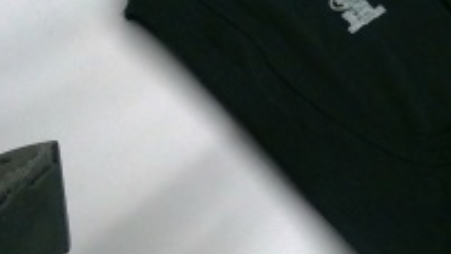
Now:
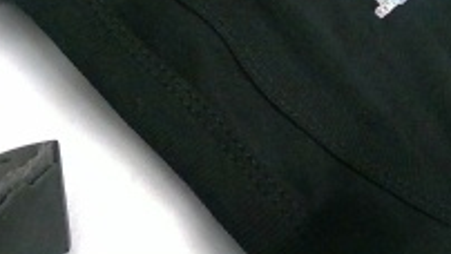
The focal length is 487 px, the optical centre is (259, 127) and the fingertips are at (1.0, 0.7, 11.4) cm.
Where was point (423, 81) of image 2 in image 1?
[378, 72]
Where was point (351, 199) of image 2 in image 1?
[330, 135]
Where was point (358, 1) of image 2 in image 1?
[337, 23]
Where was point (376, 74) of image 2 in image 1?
[348, 68]
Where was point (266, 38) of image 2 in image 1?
[281, 45]
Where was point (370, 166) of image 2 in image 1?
[341, 118]
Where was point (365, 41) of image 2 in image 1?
[342, 48]
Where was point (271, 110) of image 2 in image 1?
[285, 85]
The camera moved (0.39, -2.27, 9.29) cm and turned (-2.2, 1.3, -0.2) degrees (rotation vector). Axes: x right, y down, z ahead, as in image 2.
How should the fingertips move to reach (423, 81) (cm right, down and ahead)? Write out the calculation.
Match in image 1: (378, 72)
Lens distortion: small
With the camera's turn undone = (378, 72) rotated by (2.2, -1.3, 0.2) degrees = (367, 54)
Parallax in x = 367 - 423 = -56 px
Pixels from centre = 367 - 259 = 108 px
Depth = (focal length * move right - pixels from centre * move ahead) / parallax = (487 * 0.39 - 108 * 9.29) / (-56) = (189.93 - 1003.32) / (-56) = -813.39 / (-56) = 14.5 cm
Right of the camera = (x - centre x) * depth / focal length = (423 - 259) * 14.5 / 487 = 4.9 cm
Down from the camera = (y - centre y) * depth / focal length = (81 - 127) * 14.5 / 487 = -1.4 cm
Offset = (right, down, depth) - fingertips = (4.9, -1.4, 14.5) - (1.0, 0.7, 11.4) = (3.9, -2.1, 3.1) cm
Is that point where the fingertips would close? no
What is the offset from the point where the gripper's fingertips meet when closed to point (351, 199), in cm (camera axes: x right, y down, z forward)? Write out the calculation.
Match in image 1: (330, 135)
Lens distortion: small
With the camera's turn undone = (330, 135) rotated by (2.2, -1.3, 0.2) degrees = (319, 117)
Parallax in y = 117 - 199 = -82 px
Pixels from centre = 117 - 127 = -10 px
Depth = (focal length * move down - pixels from centre * move ahead) / parallax = (487 * (-2.27) - (-10) * 9.29) / (-82) = (-1105.49 - (-92.9)) / (-82) = -1012.59 / (-82) = 12.3 cm
Right of the camera = (x - centre x) * depth / focal length = (351 - 259) * 12.3 / 487 = 2.3 cm
Down from the camera = (y - centre y) * depth / focal length = (199 - 127) * 12.3 / 487 = 1.8 cm
Offset = (right, down, depth) - fingertips = (2.3, 1.8, 12.3) - (1.0, 0.7, 11.4) = (1.3, 1.1, 0.9) cm
Is that point where the fingertips would close? maybe
